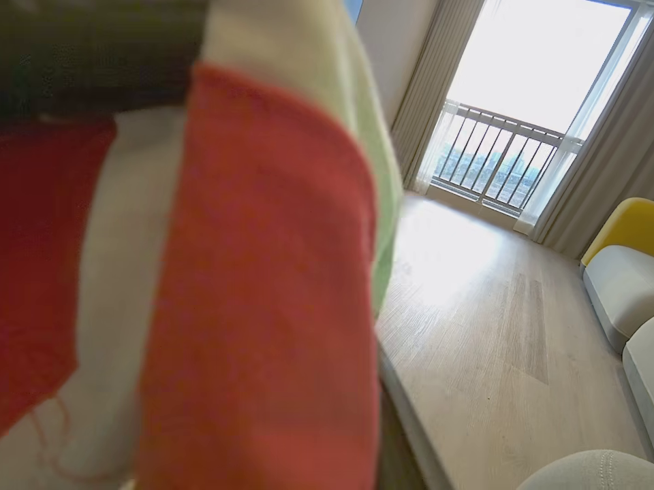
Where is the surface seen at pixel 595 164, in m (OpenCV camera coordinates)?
(2.263, -0.682, 2.900)

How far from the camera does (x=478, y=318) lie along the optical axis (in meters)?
1.40

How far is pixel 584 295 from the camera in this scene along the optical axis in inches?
83.41

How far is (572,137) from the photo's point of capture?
9.824 ft

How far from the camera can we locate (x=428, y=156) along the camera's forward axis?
3.49 meters

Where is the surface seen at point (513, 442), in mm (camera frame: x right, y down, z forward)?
(460, 487, 843)

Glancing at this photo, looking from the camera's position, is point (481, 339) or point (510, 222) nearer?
point (481, 339)

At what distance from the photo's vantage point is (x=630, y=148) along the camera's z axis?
2771 mm

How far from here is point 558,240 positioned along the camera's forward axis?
3.13 metres

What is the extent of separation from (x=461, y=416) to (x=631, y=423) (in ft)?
2.18

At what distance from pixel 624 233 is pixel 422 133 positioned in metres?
1.85

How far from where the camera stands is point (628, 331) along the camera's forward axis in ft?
4.71

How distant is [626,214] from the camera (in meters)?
2.25

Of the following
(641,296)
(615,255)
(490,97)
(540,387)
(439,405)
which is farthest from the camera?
(490,97)

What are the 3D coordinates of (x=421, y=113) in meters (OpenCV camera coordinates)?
(0.929, -1.292, 3.373)

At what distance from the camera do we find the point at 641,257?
1.91m

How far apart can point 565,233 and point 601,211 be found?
318mm

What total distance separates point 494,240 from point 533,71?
1.64 m

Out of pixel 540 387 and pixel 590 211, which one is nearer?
pixel 540 387

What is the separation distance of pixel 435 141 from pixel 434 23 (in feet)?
3.51

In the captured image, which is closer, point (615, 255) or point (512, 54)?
point (615, 255)

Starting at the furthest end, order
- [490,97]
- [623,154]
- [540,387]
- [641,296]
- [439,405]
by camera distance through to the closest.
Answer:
[490,97] > [623,154] > [641,296] > [540,387] > [439,405]

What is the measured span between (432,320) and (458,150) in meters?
2.71
